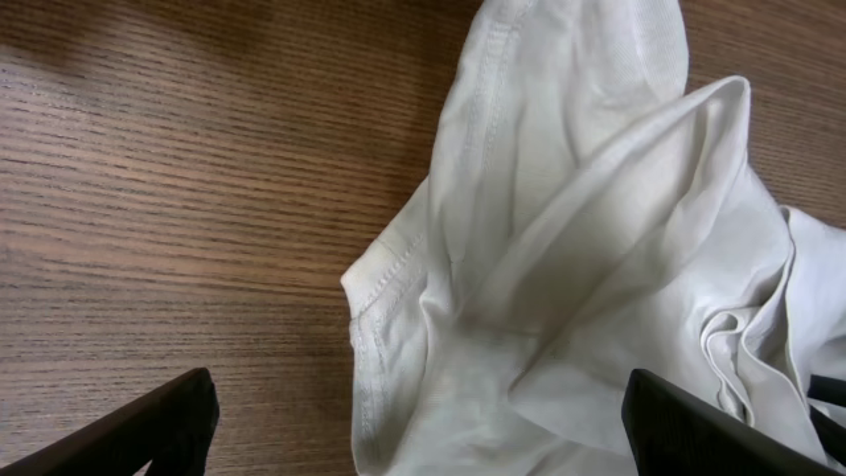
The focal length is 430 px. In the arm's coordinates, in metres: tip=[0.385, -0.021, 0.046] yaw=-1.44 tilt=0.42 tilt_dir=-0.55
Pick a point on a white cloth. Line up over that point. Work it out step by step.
White cloth: pixel (591, 253)
Spot straight below the gripper: (379, 320)
Offset right in the image ≈ 0.079 m
Offset up in the image ≈ 0.021 m
Image right, in the arm's axes = (cos(yaw), sin(yaw)) = (cos(-1.44), sin(-1.44)) = (0.130, -0.991)
Image up, in the arm's axes = (-sin(yaw), cos(yaw)) = (0.991, 0.130)
Move = offset right · image right + offset up · image up = 0.079 · (0.130, -0.991) + 0.021 · (0.991, 0.130) = (0.031, -0.076) m
Goal = tip + move = (0.385, -0.021) + (0.031, -0.076) = (0.416, -0.097) m
Length of the move = √(0.031² + (-0.076)²) = 0.082 m
Lined up before the move (within 0.02 m)? 0.082 ≥ 0.02, so no
